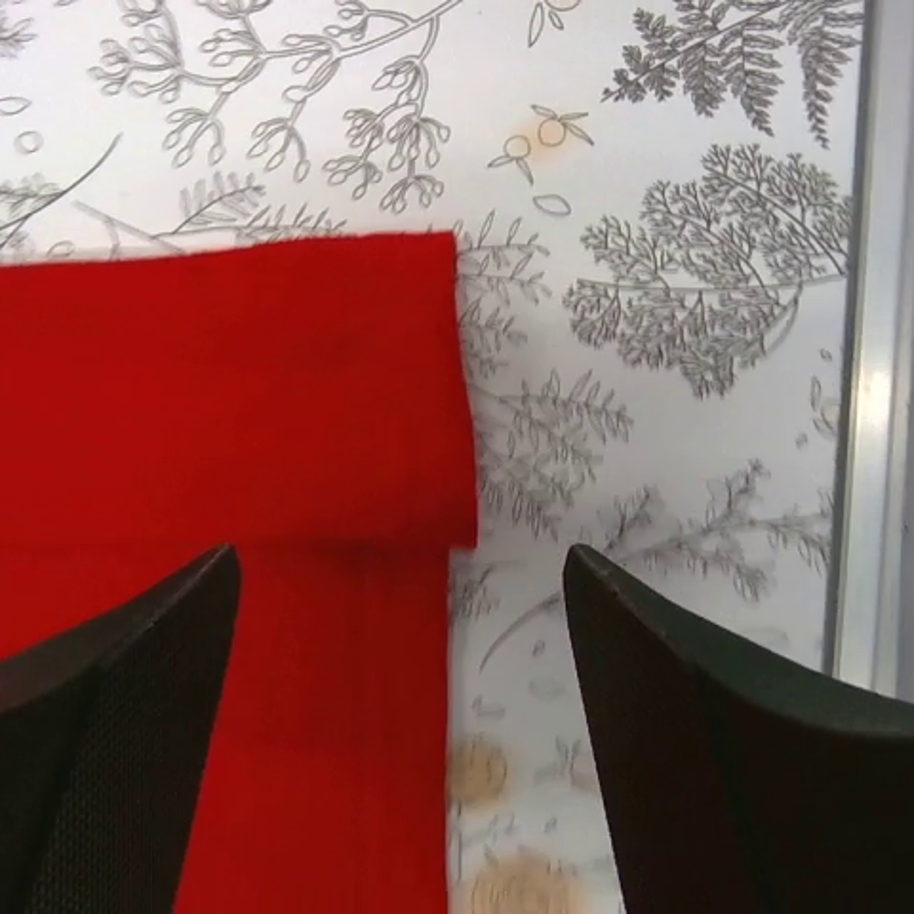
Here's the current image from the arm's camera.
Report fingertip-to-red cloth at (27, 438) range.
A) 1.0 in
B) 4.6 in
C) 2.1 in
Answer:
B) 4.6 in
